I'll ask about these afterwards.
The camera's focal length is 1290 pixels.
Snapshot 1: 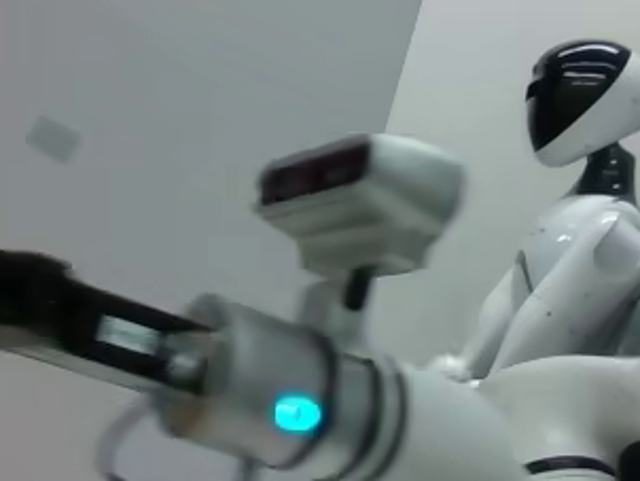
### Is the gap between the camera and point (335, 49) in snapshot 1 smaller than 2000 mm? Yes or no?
yes

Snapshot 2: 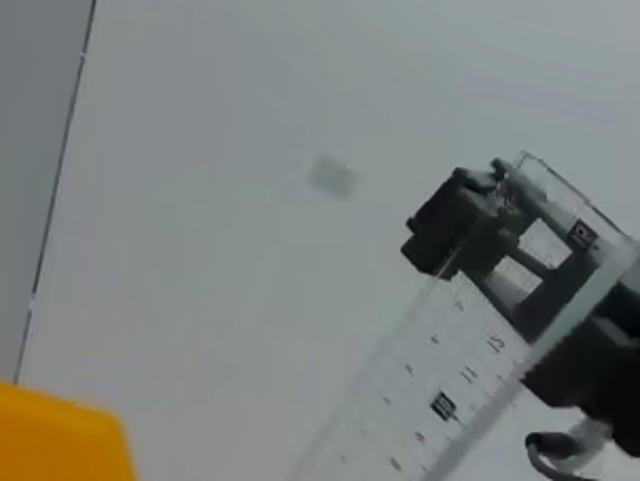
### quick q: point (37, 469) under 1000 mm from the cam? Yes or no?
yes

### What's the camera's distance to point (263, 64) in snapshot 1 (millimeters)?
The depth at point (263, 64) in snapshot 1 is 809 mm.

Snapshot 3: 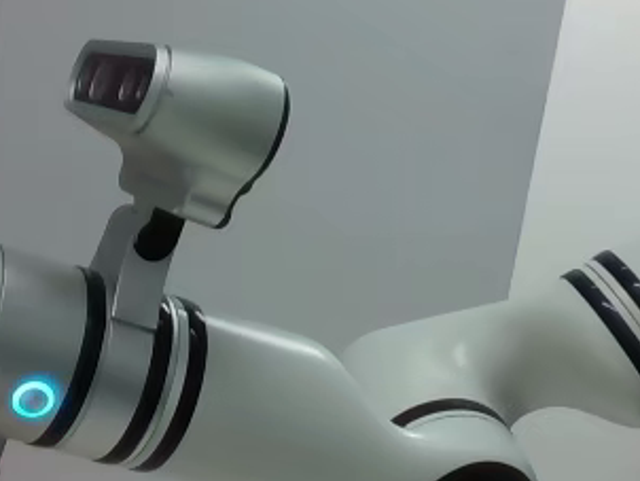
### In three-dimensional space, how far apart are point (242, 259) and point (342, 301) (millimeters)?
The distance of point (242, 259) from point (342, 301) is about 74 mm.

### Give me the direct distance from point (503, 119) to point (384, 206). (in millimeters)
The real-world distance between point (503, 119) and point (384, 206) is approximately 96 mm.

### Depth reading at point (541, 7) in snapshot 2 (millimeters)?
By my estimate, point (541, 7) in snapshot 2 is 844 mm from the camera.

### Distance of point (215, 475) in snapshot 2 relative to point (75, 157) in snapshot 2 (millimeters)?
Measured point to point, point (75, 157) in snapshot 2 and point (215, 475) in snapshot 2 are 247 mm apart.

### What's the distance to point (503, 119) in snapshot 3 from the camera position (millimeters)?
Point (503, 119) in snapshot 3 appears at a camera distance of 865 mm.

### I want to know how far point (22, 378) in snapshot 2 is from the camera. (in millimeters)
The camera sees point (22, 378) in snapshot 2 at a depth of 918 mm.

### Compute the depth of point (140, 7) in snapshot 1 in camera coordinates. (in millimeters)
Along the camera's viewing axis, point (140, 7) in snapshot 1 is 808 mm out.

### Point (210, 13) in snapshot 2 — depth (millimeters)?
Looking through the camera, point (210, 13) in snapshot 2 is about 896 mm away.

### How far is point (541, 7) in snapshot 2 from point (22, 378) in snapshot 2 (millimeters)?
The 3D distance between point (541, 7) in snapshot 2 and point (22, 378) in snapshot 2 comes to 439 mm.

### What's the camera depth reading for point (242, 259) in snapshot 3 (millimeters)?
Relative to the camera, point (242, 259) in snapshot 3 sits at a depth of 872 mm.

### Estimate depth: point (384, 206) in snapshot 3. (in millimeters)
Relative to the camera, point (384, 206) in snapshot 3 sits at a depth of 864 mm.

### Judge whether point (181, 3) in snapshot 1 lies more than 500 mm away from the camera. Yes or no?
yes

